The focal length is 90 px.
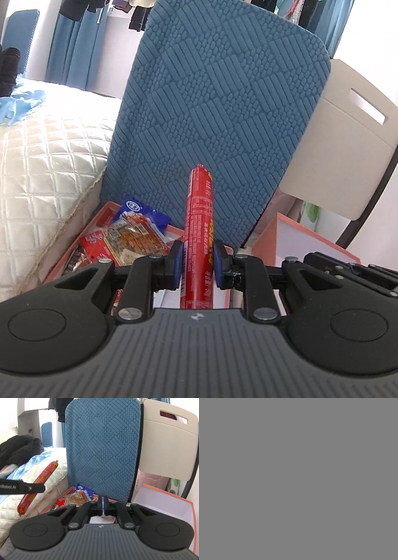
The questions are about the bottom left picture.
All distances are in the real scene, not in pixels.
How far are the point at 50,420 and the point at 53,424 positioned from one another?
15.1 cm

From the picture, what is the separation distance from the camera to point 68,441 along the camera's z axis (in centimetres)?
42.3

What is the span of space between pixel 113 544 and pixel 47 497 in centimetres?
44.3

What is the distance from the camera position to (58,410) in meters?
1.110

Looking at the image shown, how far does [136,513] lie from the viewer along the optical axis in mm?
72

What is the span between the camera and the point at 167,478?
85.2 cm

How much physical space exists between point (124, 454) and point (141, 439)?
0.313ft

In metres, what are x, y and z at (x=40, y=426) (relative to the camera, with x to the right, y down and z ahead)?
(-1.303, -1.135, 1.536)

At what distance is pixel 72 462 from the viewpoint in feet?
1.574

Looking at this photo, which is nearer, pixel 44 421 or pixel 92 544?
pixel 92 544

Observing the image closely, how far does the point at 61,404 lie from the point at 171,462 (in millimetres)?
1599

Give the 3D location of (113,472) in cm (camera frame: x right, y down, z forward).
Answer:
(5.9, -2.9, 40.7)

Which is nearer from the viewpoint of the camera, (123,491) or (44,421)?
(123,491)

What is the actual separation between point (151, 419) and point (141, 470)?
8.93 inches

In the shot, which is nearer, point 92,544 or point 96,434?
point 92,544

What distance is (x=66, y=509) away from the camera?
3.16 inches

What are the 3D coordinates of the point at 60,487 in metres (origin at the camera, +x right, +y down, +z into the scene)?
(-0.210, 0.047, 0.477)

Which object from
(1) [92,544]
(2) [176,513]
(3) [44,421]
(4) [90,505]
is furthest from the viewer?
(3) [44,421]

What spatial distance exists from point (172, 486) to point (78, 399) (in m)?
0.999

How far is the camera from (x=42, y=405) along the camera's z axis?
4.124ft

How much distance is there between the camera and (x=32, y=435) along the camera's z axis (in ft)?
5.455

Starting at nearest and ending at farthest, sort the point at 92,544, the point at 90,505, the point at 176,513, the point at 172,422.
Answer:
1. the point at 92,544
2. the point at 90,505
3. the point at 172,422
4. the point at 176,513

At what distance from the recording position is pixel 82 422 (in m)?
0.363
